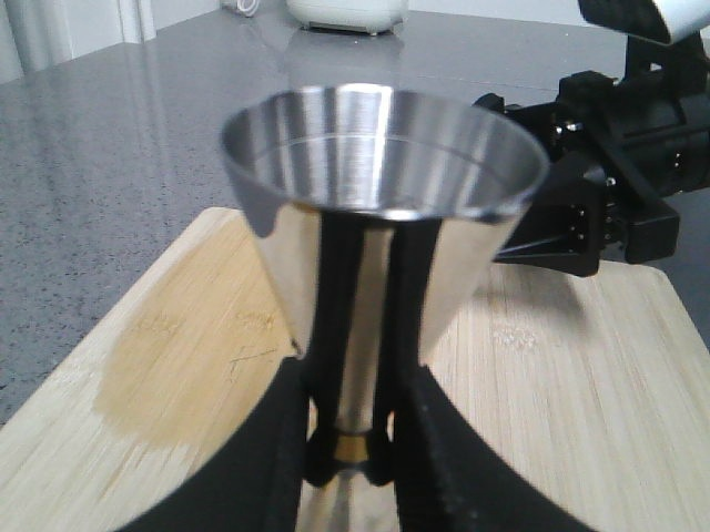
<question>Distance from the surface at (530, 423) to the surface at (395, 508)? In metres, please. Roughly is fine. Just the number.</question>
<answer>0.16</answer>
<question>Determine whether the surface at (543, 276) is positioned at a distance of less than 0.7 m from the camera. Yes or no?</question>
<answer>Yes.</answer>
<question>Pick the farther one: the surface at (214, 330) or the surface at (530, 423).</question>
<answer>surface at (214, 330)</answer>
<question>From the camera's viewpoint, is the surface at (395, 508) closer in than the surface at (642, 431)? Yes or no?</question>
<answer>Yes.</answer>
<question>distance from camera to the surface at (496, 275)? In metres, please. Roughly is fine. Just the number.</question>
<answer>0.30</answer>
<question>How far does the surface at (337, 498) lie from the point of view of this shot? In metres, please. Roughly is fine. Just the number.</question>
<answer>0.17</answer>
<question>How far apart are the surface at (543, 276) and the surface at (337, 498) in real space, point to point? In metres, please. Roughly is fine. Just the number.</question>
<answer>0.19</answer>
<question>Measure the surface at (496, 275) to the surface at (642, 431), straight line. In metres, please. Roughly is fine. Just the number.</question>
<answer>0.11</answer>
